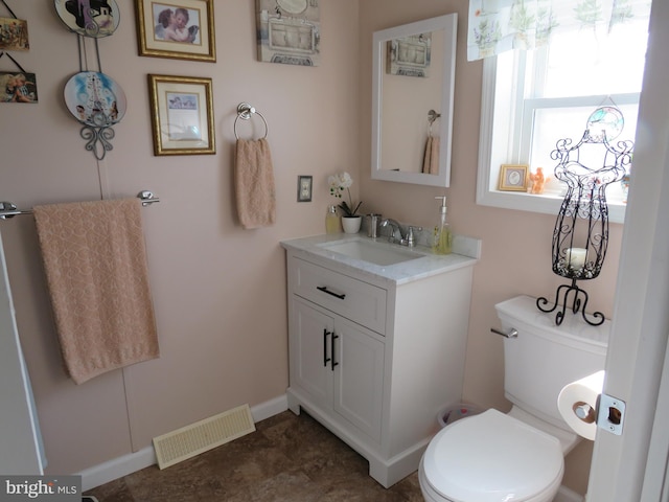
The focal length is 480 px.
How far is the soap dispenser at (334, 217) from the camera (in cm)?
254.9
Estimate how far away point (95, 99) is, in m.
1.76
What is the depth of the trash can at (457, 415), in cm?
220.1
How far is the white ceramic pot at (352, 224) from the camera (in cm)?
254.9
